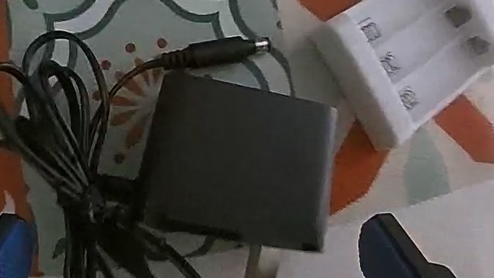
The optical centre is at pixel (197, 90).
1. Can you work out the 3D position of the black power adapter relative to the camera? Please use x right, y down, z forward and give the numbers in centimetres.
(1.1, 1.8, 11.4)
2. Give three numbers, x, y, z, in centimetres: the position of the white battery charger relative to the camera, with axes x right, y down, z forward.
(7.7, -1.7, 14.3)
